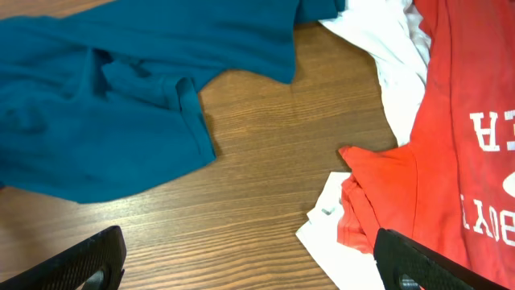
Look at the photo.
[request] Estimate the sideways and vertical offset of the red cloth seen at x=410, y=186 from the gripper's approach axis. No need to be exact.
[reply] Right 20 cm, then down 12 cm.
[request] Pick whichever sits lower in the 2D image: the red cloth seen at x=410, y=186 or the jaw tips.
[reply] The jaw tips.
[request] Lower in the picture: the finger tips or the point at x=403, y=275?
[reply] The point at x=403, y=275.
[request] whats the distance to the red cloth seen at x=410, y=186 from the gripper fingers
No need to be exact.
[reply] 31 cm.
